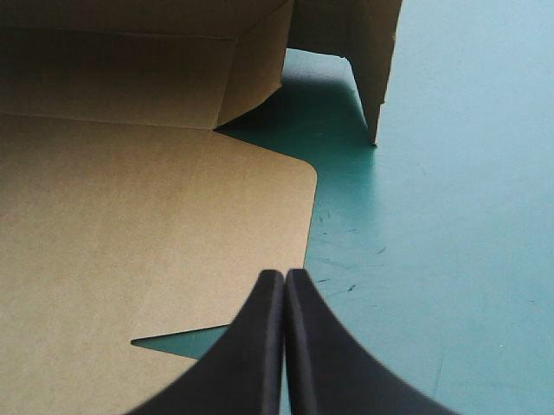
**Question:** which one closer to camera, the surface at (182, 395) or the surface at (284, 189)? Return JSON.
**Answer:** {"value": "surface at (182, 395)"}

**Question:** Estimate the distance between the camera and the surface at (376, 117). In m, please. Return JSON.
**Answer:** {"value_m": 0.316}

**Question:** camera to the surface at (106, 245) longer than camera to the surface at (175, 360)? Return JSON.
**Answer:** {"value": true}

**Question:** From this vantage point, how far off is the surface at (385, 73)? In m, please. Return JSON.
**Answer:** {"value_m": 0.284}

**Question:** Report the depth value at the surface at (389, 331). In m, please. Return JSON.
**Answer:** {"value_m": 0.253}

